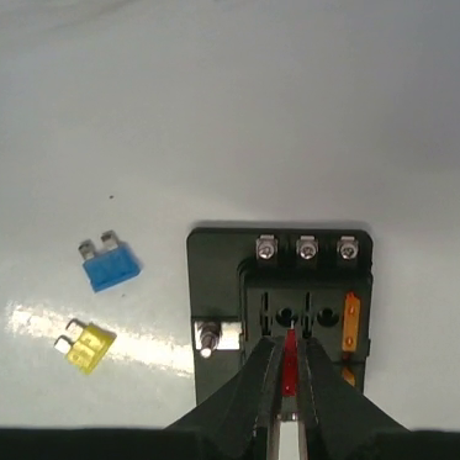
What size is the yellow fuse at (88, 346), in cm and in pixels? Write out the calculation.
Actual size ≈ 1.8 cm
Opposite edges: (65, 330), (102, 356)
Apparent size = √((102 − 65)² + (356 − 330)²) = 45 px
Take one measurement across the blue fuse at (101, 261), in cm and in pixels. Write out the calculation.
Actual size ≈ 1.9 cm
Opposite edges: (85, 269), (129, 250)
Apparent size = √((129 − 85)² + (269 − 250)²) = 48 px
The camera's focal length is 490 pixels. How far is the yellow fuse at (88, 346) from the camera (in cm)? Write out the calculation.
Depth = focal length × actual size ÷ apparent size = 490 × 1.8 ÷ 45 = 19.6 cm
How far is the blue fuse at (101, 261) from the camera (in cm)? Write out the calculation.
Depth = focal length × actual size ÷ apparent size = 490 × 1.9 ÷ 48 = 19.4 cm
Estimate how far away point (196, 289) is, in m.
0.189
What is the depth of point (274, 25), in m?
0.159
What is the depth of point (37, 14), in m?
0.156
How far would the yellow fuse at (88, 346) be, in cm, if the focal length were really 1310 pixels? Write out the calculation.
Depth = focal length × actual size ÷ apparent size = 1310 × 1.8 ÷ 45 = 52.4 cm
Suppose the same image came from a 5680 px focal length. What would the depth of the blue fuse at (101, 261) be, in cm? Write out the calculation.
Depth = focal length × actual size ÷ apparent size = 5680 × 1.9 ÷ 48 = 224.8 cm
